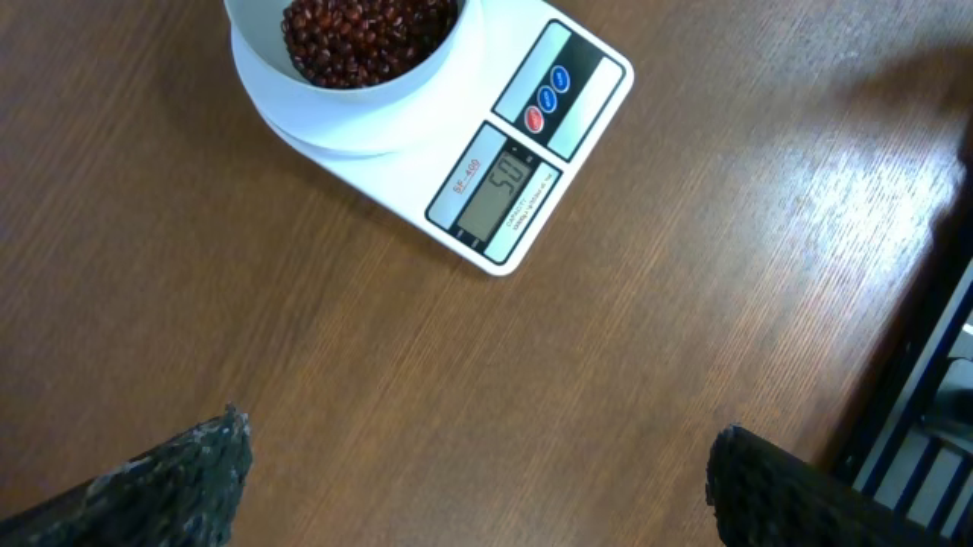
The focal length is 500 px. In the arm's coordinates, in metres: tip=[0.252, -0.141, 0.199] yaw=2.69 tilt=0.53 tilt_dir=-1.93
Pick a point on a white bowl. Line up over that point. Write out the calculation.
White bowl: at (265, 40)
Where the gripper would land: (502, 352)
Error right in the image ≈ -0.123 m
Error up in the image ≈ 0.165 m
Image right, in the arm's axes = (cos(yaw), sin(yaw)) = (cos(2.69), sin(2.69)) = (-0.900, 0.436)
Image up, in the arm's axes = (-sin(yaw), cos(yaw)) = (-0.436, -0.900)
Move = error right · image right + error up · image up = -0.123 · (-0.900, 0.436) + 0.165 · (-0.436, -0.900) = (0.039, -0.202) m
Target = tip + move = (0.252, -0.141) + (0.039, -0.202) = (0.291, -0.343) m
Length of the move = √(0.039² + (-0.202)²) = 0.206 m
Lined up to begin with (within 0.02 m)? 0.206 ≥ 0.02, so no
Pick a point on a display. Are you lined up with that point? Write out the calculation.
Display: at (505, 180)
Where the gripper would land: (502, 352)
Error right in the image ≈ 0.002 m
Error up in the image ≈ 0.102 m
Image right, in the arm's axes = (cos(yaw), sin(yaw)) = (cos(2.69), sin(2.69)) = (-0.900, 0.436)
Image up, in the arm's axes = (-sin(yaw), cos(yaw)) = (-0.436, -0.900)
Move = error right · image right + error up · image up = 0.002 · (-0.900, 0.436) + 0.102 · (-0.436, -0.900) = (-0.046, -0.091) m
Target = tip + move = (0.252, -0.141) + (-0.046, -0.091) = (0.206, -0.232) m
Length of the move = √((-0.046)² + (-0.091)²) = 0.102 m
Lined up (within 0.02 m)? 0.102 ≥ 0.02, so no
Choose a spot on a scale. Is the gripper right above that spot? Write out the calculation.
Scale: at (464, 154)
Where the gripper would land: (502, 352)
Error right in the image ≈ -0.023 m
Error up in the image ≈ 0.117 m
Image right, in the arm's axes = (cos(yaw), sin(yaw)) = (cos(2.69), sin(2.69)) = (-0.900, 0.436)
Image up, in the arm's axes = (-sin(yaw), cos(yaw)) = (-0.436, -0.900)
Move = error right · image right + error up · image up = -0.023 · (-0.900, 0.436) + 0.117 · (-0.436, -0.900) = (-0.030, -0.115) m
Target = tip + move = (0.252, -0.141) + (-0.030, -0.115) = (0.222, -0.256) m
Length of the move = √((-0.030)² + (-0.115)²) = 0.119 m
Lined up (within 0.02 m)? 0.119 ≥ 0.02, so no
